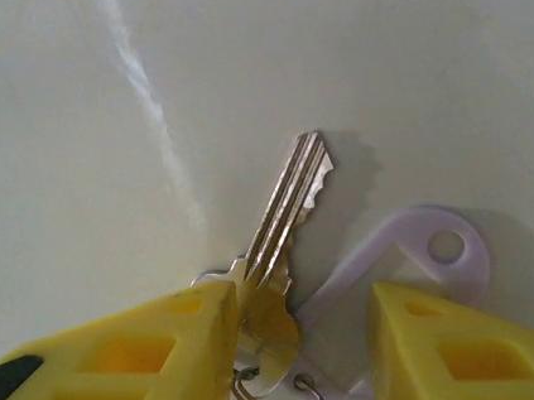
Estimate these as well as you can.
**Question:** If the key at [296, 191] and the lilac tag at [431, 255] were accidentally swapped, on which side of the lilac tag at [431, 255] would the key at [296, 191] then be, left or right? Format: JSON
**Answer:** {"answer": "right"}

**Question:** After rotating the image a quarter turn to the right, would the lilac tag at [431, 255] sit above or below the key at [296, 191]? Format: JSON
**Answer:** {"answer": "below"}

